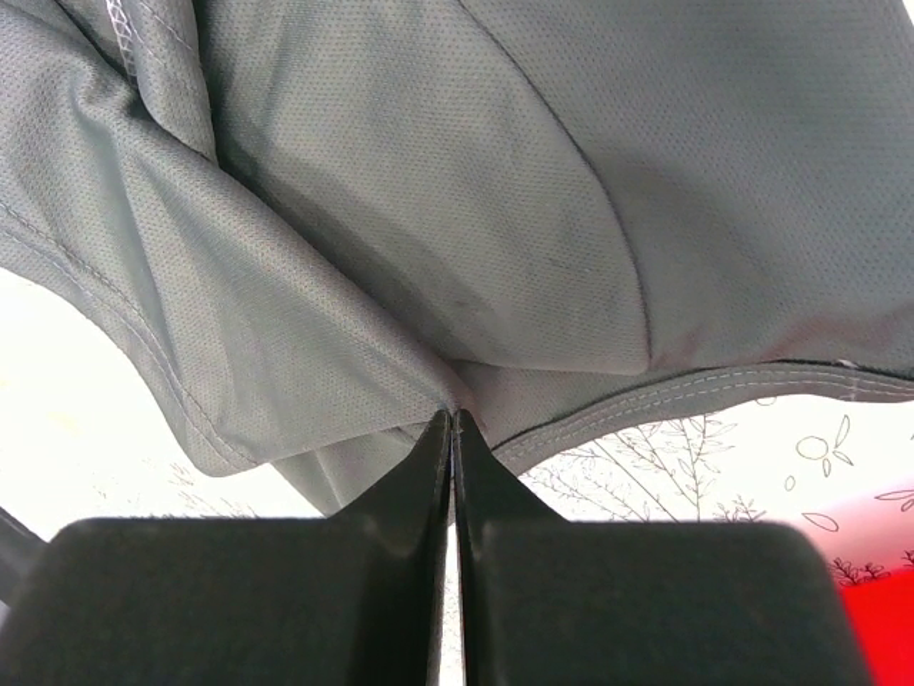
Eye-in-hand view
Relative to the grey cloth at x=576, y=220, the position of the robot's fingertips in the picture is lower.
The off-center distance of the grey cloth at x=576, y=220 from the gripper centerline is 1.2 inches to the right.
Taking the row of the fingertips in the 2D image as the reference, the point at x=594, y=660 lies below it.
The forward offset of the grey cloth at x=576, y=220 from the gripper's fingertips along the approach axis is 1.2 inches.
